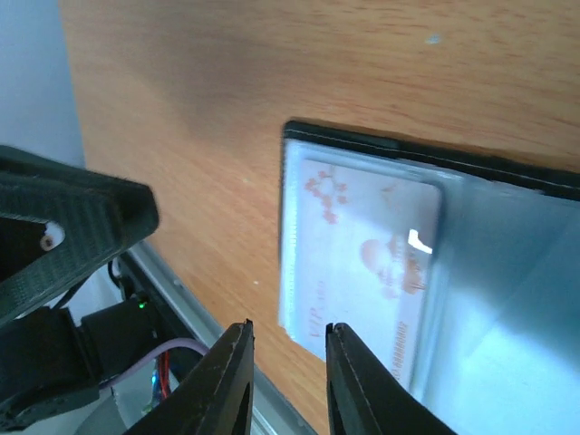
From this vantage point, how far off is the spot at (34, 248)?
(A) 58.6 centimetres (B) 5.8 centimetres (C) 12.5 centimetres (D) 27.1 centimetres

(C)

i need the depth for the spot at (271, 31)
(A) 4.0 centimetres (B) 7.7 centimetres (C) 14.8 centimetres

(C)

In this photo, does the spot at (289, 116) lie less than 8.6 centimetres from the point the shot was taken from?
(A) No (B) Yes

(A)

